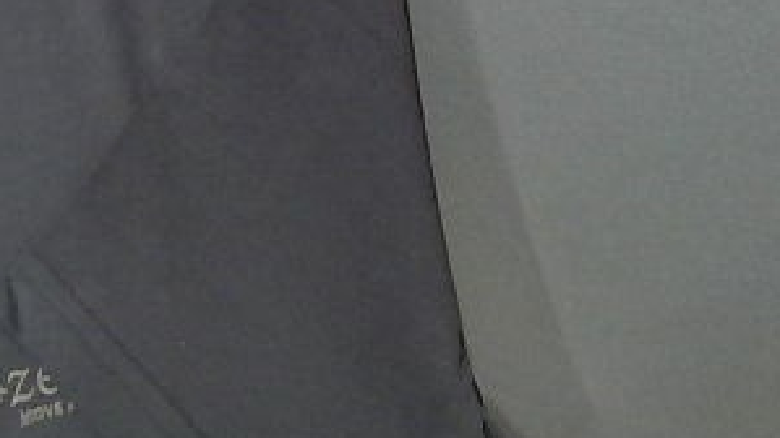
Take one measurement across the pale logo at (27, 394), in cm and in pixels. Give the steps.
Real size ~ 1.9 cm
Edge pixels: (6, 374), (51, 418)
Size in the image = sqrt((51 - 6)**2 + (418 - 374)**2) = 63 px
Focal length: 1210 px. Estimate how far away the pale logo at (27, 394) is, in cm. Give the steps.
Depth = focal length * real size / size in the image = 1210 * 1.9 / 63 = 36.5 cm
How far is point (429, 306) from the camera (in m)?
0.306
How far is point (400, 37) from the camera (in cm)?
32.3
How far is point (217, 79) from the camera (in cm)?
34.5
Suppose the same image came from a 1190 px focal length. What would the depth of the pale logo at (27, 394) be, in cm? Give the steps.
Depth = focal length * real size / size in the image = 1190 * 1.9 / 63 = 35.9 cm
